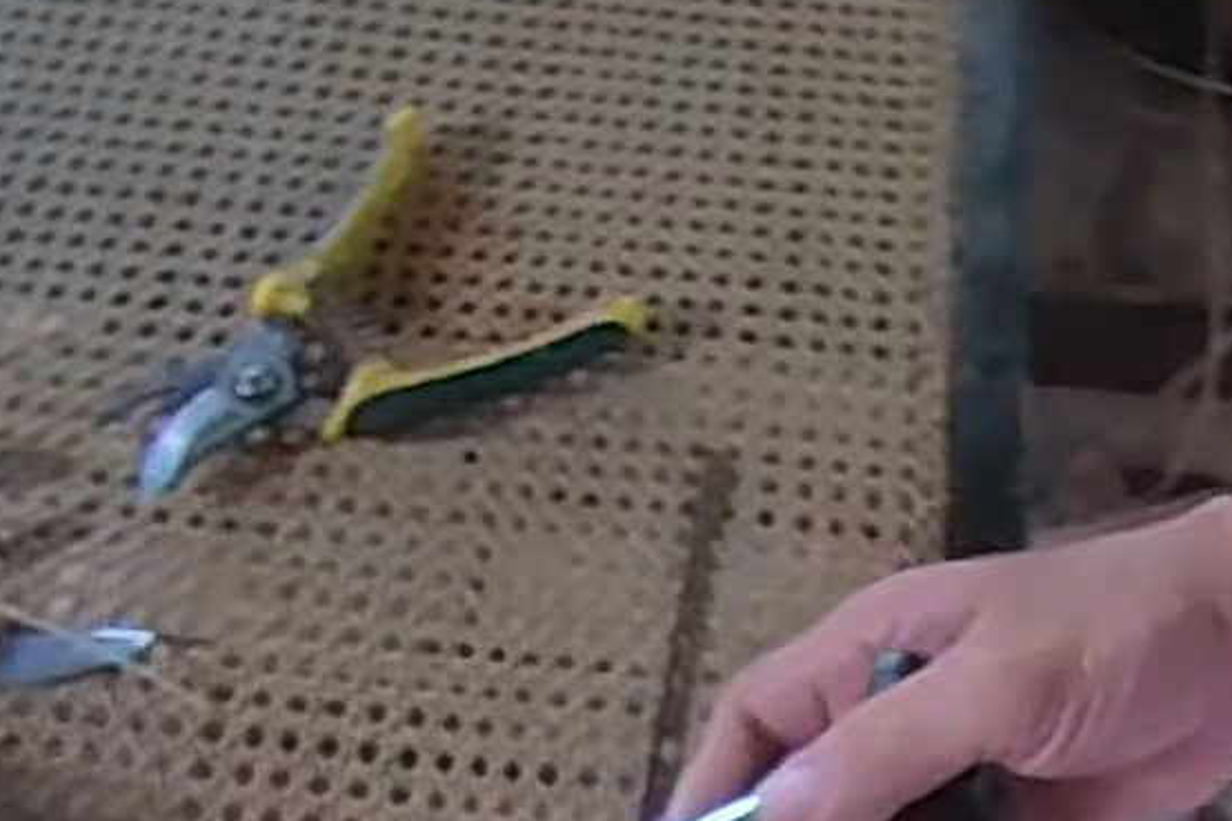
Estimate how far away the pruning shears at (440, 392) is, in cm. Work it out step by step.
Edge pixels: (428, 135), (134, 472)
Real span parallel to the image plane ≈ 16.5 cm
Apparent span = √((428 − 134)² + (472 − 135)²) = 447 px
Focal length ≈ 1690 px
Depth = focal length × real span ÷ apparent span = 1690 × 16.5 ÷ 447 = 62.4 cm
